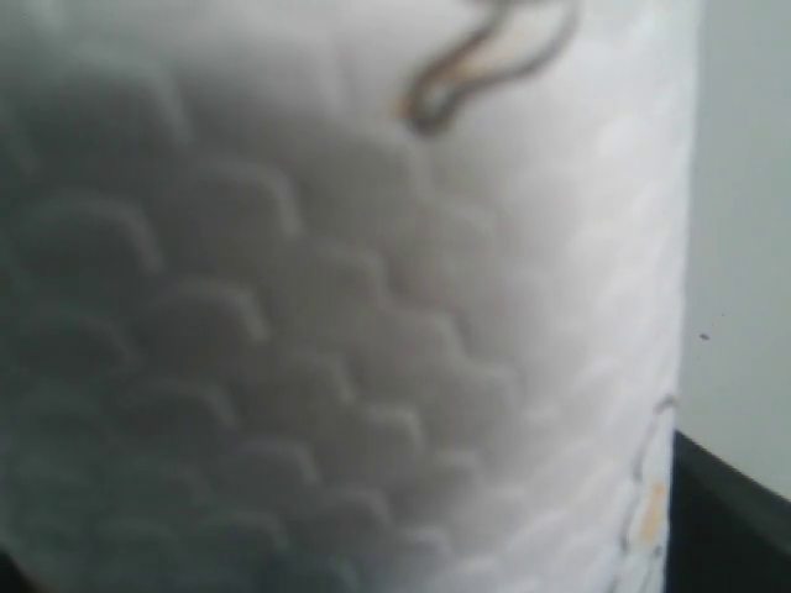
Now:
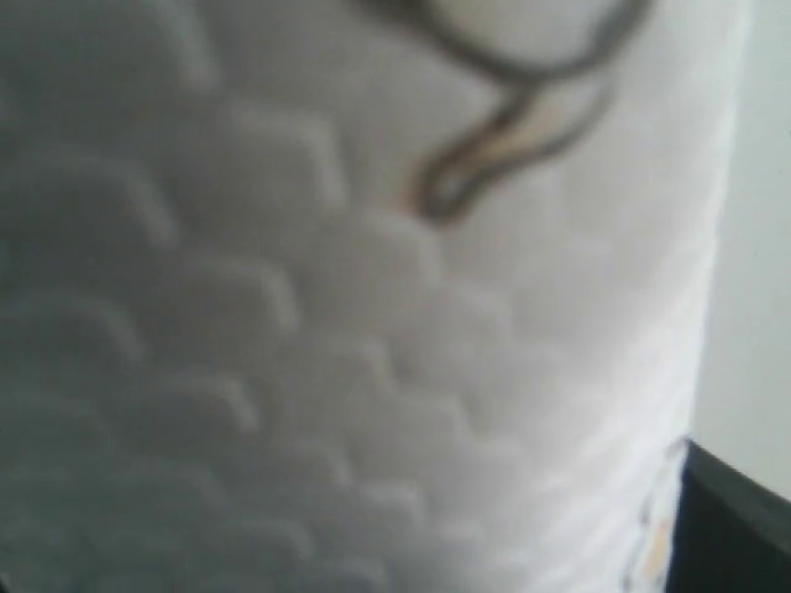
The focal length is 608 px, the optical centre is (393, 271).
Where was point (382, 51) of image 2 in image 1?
out of view
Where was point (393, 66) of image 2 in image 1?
out of view
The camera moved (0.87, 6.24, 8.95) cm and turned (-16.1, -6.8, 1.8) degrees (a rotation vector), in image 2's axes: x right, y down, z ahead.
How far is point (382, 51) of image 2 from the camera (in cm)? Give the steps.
In image 1: out of view, so can't triangulate
Depth ≈ 4.5 cm
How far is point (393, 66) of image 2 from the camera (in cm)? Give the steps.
In image 1: out of view, so can't triangulate
Depth ≈ 4.5 cm
